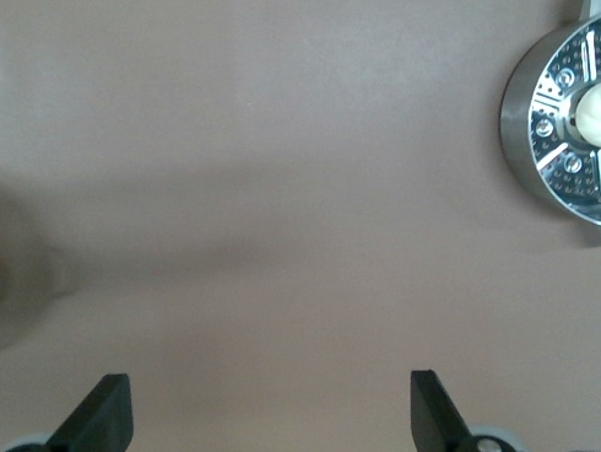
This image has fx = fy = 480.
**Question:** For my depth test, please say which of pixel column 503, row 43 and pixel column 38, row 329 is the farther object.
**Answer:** pixel column 38, row 329

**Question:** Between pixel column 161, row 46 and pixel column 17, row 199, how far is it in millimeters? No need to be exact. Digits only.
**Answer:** 274

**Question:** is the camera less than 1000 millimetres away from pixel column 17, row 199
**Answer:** yes

